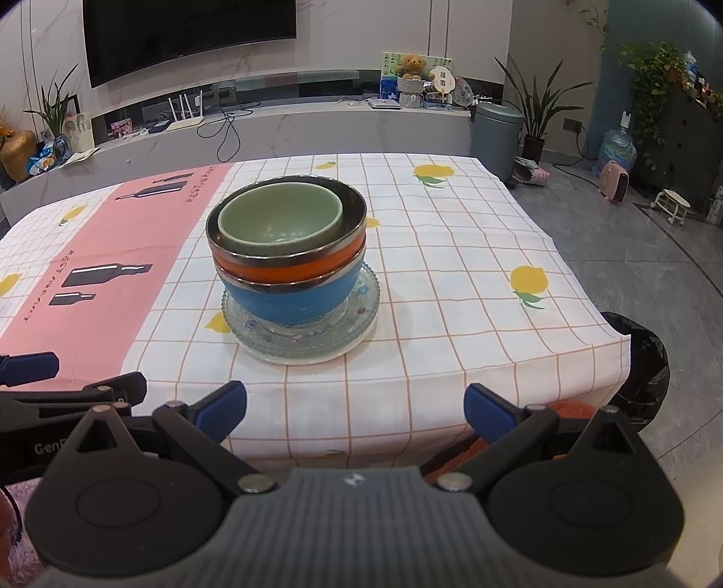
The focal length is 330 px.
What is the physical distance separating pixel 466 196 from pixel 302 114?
4.045 ft

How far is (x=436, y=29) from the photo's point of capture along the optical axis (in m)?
1.332

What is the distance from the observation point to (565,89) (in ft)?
4.667

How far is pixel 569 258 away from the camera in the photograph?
43.85 inches

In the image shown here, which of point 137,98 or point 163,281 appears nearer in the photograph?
point 163,281

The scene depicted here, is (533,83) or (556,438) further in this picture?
(533,83)

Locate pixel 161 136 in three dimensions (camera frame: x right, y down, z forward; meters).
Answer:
(-0.988, -0.852, 1.360)

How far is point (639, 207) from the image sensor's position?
62.20 inches

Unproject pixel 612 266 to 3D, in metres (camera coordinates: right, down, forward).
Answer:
(1.047, -0.157, 1.091)

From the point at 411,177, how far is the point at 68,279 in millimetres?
609

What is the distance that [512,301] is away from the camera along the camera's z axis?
1.150 feet

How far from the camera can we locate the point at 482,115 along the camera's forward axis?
1350mm

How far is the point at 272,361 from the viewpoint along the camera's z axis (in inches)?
10.98

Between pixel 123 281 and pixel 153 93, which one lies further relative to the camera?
pixel 153 93

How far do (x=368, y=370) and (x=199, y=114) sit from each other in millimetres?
1822

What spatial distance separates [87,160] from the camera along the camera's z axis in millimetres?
1329

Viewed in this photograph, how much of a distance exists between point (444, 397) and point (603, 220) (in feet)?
5.610
